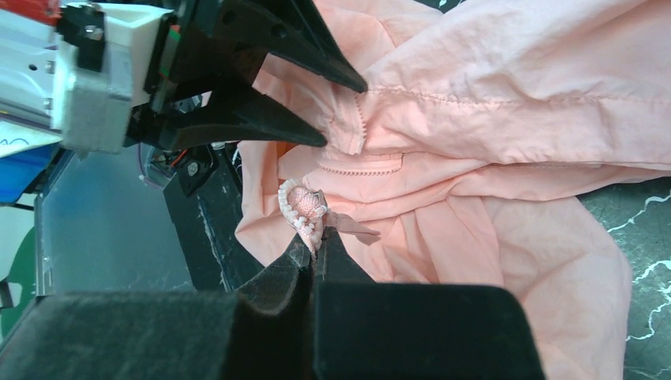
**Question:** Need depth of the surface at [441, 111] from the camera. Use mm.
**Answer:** 214

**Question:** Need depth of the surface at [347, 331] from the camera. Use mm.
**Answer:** 31

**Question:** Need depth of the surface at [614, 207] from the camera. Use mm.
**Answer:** 210

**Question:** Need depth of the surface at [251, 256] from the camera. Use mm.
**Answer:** 379

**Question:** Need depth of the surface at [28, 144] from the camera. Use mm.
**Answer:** 655

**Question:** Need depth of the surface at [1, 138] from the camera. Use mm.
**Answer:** 643

